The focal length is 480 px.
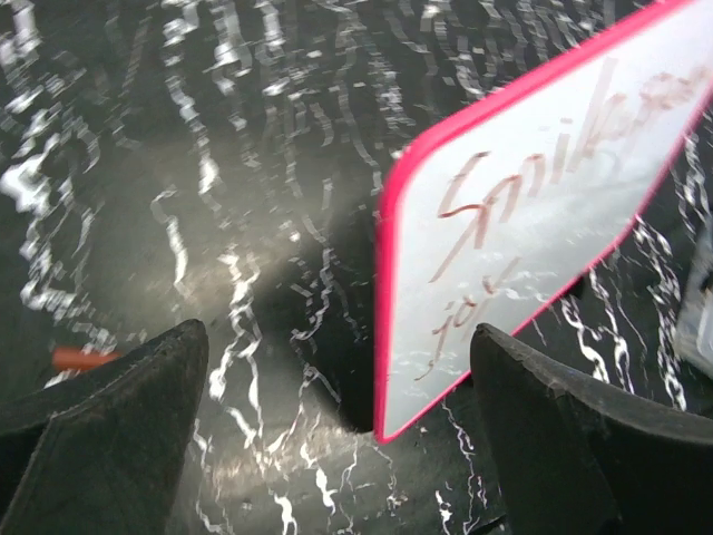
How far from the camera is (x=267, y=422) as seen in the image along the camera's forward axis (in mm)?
363

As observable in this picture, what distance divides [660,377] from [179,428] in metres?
0.565

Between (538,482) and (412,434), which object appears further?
(412,434)

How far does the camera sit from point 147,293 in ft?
1.137

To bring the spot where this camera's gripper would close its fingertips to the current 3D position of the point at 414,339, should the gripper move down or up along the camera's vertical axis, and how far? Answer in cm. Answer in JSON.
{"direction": "down", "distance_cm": 2.2}

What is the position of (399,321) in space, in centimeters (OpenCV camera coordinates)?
(2.2, 2.8, 24.7)

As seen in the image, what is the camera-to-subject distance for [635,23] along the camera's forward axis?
220mm

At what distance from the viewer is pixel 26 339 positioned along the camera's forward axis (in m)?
0.312

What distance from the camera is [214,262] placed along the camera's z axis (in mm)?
369

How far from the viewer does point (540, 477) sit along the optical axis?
9.6 centimetres

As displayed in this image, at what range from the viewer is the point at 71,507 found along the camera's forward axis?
7.4 centimetres

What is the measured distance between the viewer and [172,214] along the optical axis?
36.3 centimetres

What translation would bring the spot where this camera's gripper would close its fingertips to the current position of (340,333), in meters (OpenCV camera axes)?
(-0.007, 0.036, 0.249)

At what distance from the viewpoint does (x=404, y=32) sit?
48.2cm

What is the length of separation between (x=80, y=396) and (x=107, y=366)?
0.057 ft

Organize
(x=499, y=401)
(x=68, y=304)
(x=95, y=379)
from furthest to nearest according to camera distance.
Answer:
(x=68, y=304)
(x=499, y=401)
(x=95, y=379)

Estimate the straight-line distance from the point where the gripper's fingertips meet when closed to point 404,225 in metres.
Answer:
0.063

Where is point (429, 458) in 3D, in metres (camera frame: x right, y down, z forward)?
(0.062, 0.163, 0.410)

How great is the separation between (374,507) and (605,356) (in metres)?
0.294

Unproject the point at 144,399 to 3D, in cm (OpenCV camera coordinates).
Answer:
(-4.5, 2.8, 10.1)

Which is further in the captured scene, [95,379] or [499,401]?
[499,401]

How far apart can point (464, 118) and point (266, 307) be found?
0.248m

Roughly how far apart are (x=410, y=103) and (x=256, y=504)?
37.6 centimetres

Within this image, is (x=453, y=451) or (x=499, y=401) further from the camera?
(x=453, y=451)

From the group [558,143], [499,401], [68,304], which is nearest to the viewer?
[499,401]

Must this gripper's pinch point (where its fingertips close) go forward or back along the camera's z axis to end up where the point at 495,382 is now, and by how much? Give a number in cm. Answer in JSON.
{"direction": "back", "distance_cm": 2.5}

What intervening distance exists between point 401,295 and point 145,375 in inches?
5.71
